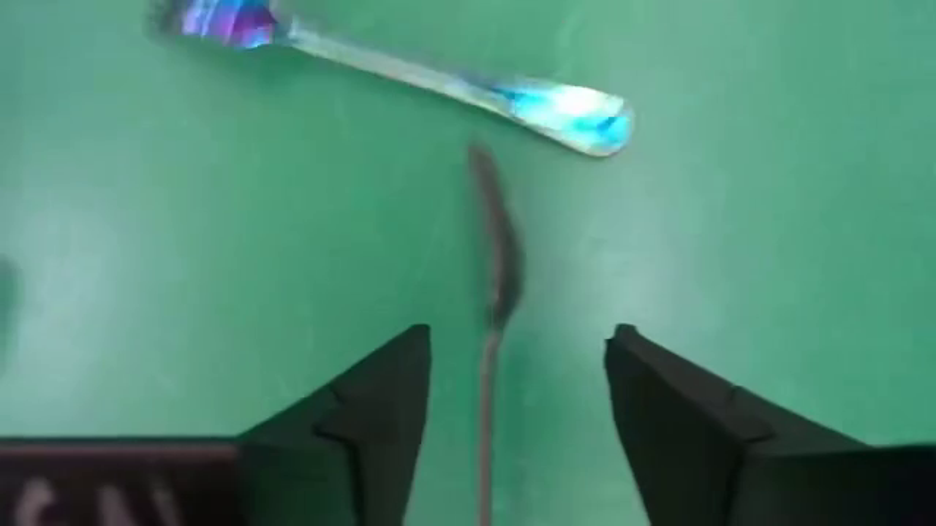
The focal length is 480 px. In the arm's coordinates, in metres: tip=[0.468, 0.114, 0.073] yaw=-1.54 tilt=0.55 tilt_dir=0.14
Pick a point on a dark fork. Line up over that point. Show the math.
Dark fork: pixel (493, 298)
Where the gripper would land: (515, 348)
Error right in the picture ~ -0.008 m
Error up in the picture ~ 0.018 m
Picture right, in the arm's axes = (cos(yaw), sin(yaw)) = (cos(-1.54), sin(-1.54)) = (0.031, -1.000)
Picture up, in the arm's axes = (-sin(yaw), cos(yaw)) = (1.000, 0.031)
Move = error right * picture right + error up * picture up = -0.008 * (0.031, -1.000) + 0.018 * (1.000, 0.031) = (0.018, 0.009) m
Goal = tip + move = (0.468, 0.114) + (0.018, 0.009) = (0.486, 0.123) m
Distance to move = sqrt(0.018**2 + 0.009**2) = 0.02012 m
Lined up already (within 0.02 m)? 0.02012 >= 0.02, so no
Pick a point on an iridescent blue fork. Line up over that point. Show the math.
Iridescent blue fork: pixel (426, 76)
Where the gripper would land: (515, 348)
Error right in the picture ~ -0.035 m
Error up in the picture ~ 0.107 m
Picture right, in the arm's axes = (cos(yaw), sin(yaw)) = (cos(-1.54), sin(-1.54)) = (0.031, -1.000)
Picture up, in the arm's axes = (-sin(yaw), cos(yaw)) = (1.000, 0.031)
Move = error right * picture right + error up * picture up = -0.035 * (0.031, -1.000) + 0.107 * (1.000, 0.031) = (0.106, 0.038) m
Goal = tip + move = (0.468, 0.114) + (0.106, 0.038) = (0.574, 0.152) m
Distance to move = sqrt(0.106**2 + 0.038**2) = 0.113 m
Lined up already (within 0.02 m)? 0.113 >= 0.02, so no
